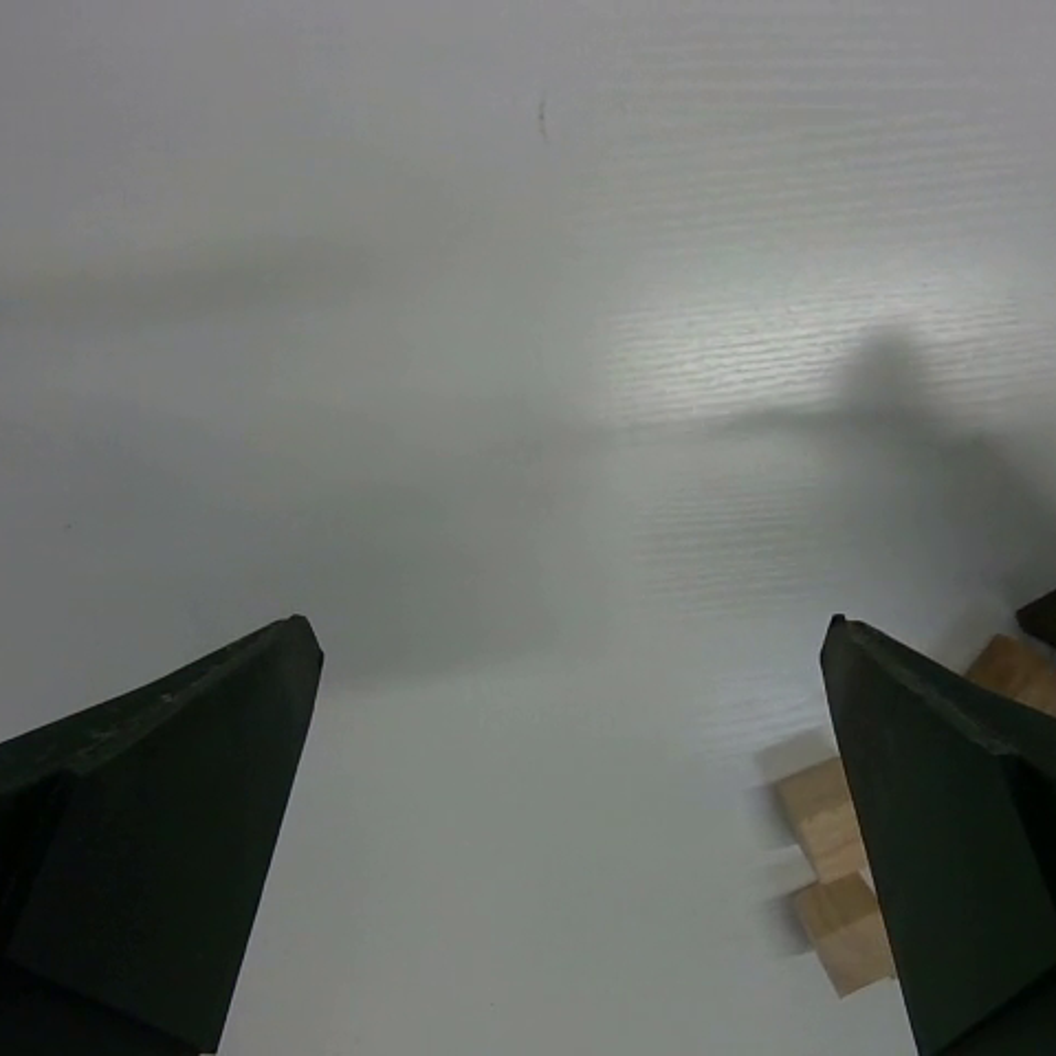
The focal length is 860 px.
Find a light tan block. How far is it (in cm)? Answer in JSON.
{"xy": [819, 808], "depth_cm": 31.8}
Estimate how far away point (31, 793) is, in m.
0.076
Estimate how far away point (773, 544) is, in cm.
32.1
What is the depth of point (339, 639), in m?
0.311
